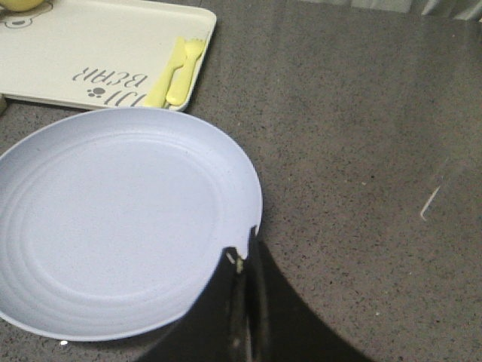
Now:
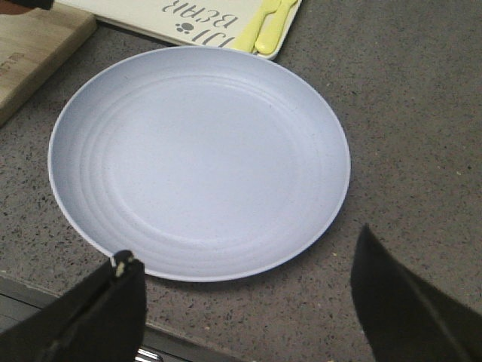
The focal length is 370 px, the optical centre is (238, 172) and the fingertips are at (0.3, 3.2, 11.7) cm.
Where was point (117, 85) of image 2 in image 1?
[30, 158]
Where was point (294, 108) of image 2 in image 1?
[208, 151]
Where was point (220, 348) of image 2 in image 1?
out of view
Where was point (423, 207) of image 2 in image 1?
[337, 220]
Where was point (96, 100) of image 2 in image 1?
[8, 176]
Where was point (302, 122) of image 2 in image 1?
[217, 162]
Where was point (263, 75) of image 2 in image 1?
[175, 125]
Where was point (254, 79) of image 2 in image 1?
[168, 130]
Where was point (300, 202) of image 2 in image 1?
[223, 237]
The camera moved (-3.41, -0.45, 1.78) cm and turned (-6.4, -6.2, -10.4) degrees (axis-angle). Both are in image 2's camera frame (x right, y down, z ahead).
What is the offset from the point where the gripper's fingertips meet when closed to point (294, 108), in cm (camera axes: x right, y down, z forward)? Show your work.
In image 1: (208, 151)
Lens distortion: small
Without the rotation = (208, 151) rotated by (6.4, 6.2, 10.4) degrees = (256, 108)
Shift in x = 256 - 294 = -38 px
Pixels from centre = 256 - 238 = 18 px
Depth = (focal length * move right - pixels from centre * move ahead) / shift = (370 * (-3.41) - 18 * 1.78) / (-38) = (-1261.7 - 32.04) / (-38) = -1293.74 / (-38) = 34.0 cm
Right of the camera = (x - centre x) * depth / focal length = (294 - 238) * 34.0 / 370 = 5.1 cm
Down from the camera = (y - centre y) * depth / focal length = (108 - 172) * 34.0 / 370 = -5.9 cm
From the fingertips = (right, down, depth) - fingertips = (5.1, -5.9, 34.0) - (0.3, 3.2, 11.7) = (4.8, -9.1, 22.3) cm
Between the fingers? no
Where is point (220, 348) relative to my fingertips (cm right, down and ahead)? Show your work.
In image 1: out of view, so can't triangulate
Depth: about 23.1 cm
Right of the camera = (x - centre x) * depth / focal length = (220 - 238) * 23.1 / 370 = -1.1 cm
Down from the camera = (y - centre y) * depth / focal length = (348 - 172) * 23.1 / 370 = 11.0 cm
From the fingertips = (right, down, depth) - fingertips = (-1.1, 11.0, 23.1) - (0.3, 3.2, 11.7) = (-1.4, 7.8, 11.4) cm
Between the fingers? no
